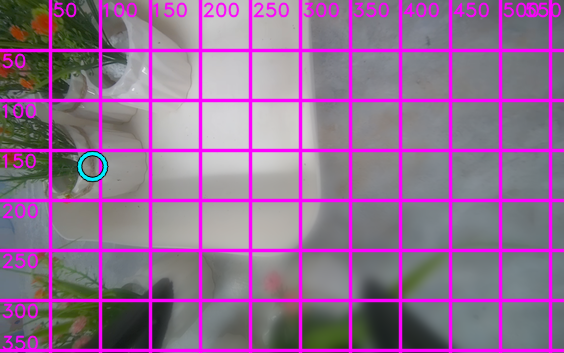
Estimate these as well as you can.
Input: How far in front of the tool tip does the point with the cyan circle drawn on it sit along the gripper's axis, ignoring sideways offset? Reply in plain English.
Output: 14.6 cm more.
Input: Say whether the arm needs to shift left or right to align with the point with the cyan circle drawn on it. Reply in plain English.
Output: Left for the point with the cyan circle drawn on it.
